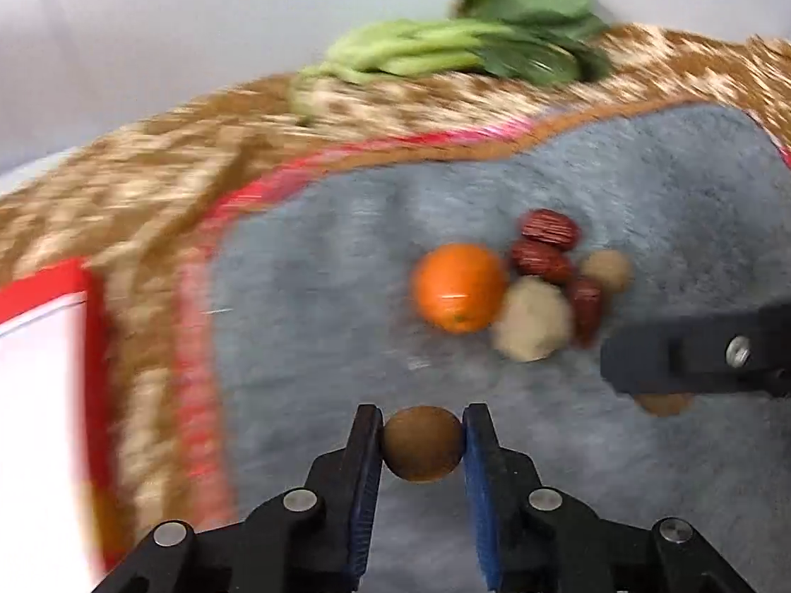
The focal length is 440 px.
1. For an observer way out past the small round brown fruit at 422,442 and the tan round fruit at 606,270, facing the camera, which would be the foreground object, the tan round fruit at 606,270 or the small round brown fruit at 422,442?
the tan round fruit
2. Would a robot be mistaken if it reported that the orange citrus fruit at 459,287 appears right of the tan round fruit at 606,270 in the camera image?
yes
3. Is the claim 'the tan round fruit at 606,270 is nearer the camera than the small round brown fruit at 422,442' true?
no
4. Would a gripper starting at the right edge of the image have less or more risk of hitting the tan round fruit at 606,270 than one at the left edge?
more
